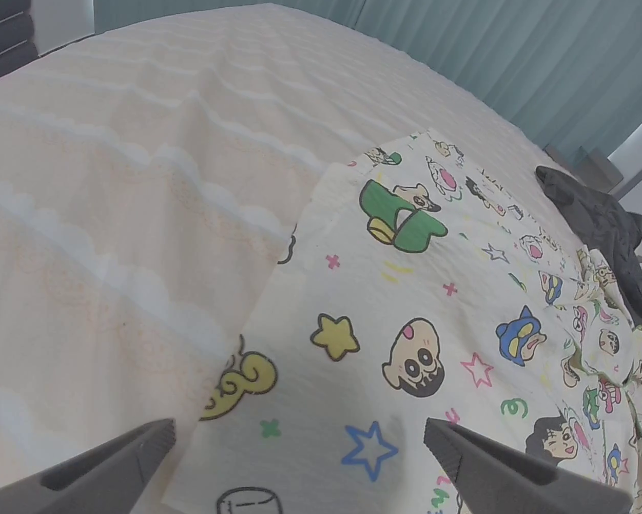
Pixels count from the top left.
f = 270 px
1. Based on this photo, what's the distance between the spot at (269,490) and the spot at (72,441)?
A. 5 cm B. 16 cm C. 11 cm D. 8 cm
D
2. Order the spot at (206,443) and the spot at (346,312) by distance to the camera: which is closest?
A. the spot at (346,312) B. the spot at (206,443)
B
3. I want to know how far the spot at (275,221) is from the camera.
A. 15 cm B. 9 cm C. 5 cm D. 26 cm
A
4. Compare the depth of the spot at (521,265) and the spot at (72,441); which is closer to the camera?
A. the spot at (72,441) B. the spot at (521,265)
A
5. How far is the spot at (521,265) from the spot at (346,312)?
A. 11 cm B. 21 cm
B
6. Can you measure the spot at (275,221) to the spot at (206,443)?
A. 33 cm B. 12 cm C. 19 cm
B
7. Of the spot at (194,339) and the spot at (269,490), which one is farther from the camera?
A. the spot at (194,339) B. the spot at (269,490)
A
